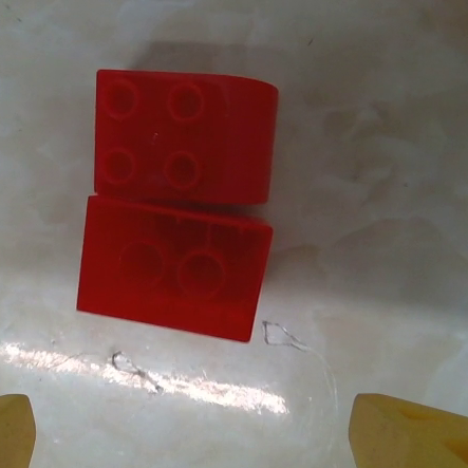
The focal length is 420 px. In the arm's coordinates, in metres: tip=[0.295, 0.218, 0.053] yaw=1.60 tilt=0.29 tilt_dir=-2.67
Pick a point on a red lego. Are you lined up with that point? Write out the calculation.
Red lego: at (181, 169)
Where the gripper would land: (207, 341)
Gap right in the picture: about -0.005 m
Gap up in the picture: about 0.055 m
Picture right, in the arm's axes = (cos(yaw), sin(yaw)) = (cos(1.60), sin(1.60)) = (-0.029, 1.000)
Picture up, in the arm's axes = (-sin(yaw), cos(yaw)) = (-1.000, -0.029)
Move = gap right * picture right + gap up * picture up = -0.005 * (-0.029, 1.000) + 0.055 * (-1.000, -0.029) = (-0.055, -0.007) m
New position = tip + move = (0.295, 0.218) + (-0.055, -0.007) = (0.240, 0.211) m
Length of the move = sqrt((-0.055)^2 + (-0.007)^2) = 0.055 m
Lined up (within 0.02 m)? 0.055 >= 0.02, so no
